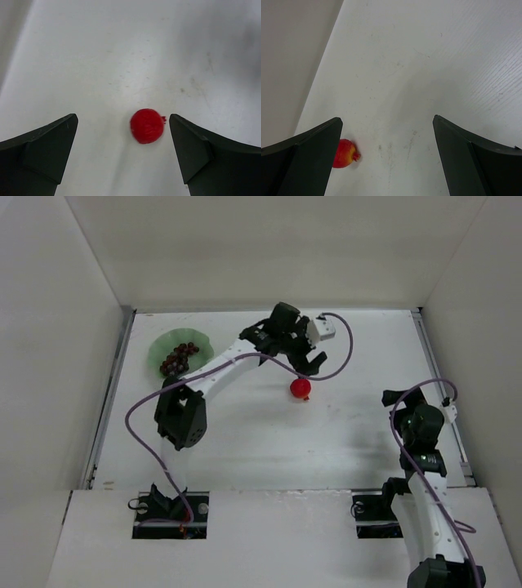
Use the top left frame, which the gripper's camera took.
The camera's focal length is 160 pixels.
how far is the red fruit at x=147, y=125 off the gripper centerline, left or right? 4 cm to the right
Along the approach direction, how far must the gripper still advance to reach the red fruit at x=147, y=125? 6 cm
